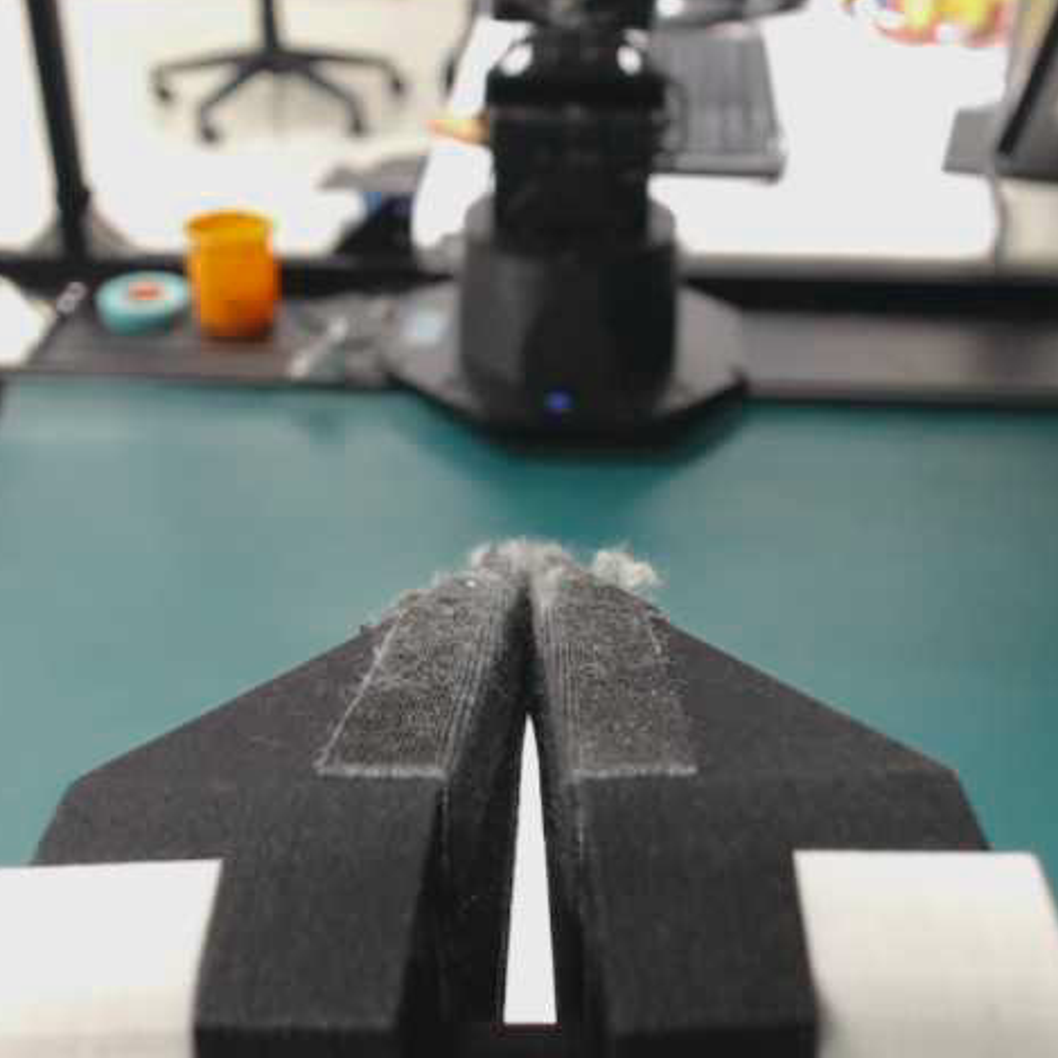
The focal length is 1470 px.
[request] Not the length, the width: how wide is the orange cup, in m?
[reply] 0.05 m.
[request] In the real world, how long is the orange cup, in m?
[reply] 0.08 m.
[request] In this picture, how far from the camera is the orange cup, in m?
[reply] 0.85 m.
